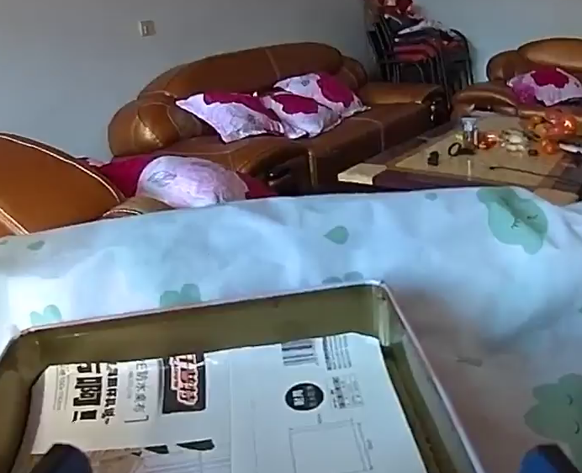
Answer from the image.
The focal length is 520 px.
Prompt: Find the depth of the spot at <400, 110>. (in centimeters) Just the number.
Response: 318.4

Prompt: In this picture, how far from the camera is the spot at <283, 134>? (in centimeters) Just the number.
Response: 248.2

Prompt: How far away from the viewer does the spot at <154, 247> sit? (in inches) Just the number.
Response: 12.3

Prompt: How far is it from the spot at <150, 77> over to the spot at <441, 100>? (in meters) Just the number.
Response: 2.025

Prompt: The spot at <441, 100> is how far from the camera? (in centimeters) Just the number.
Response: 353.2

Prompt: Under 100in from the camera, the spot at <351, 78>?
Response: no

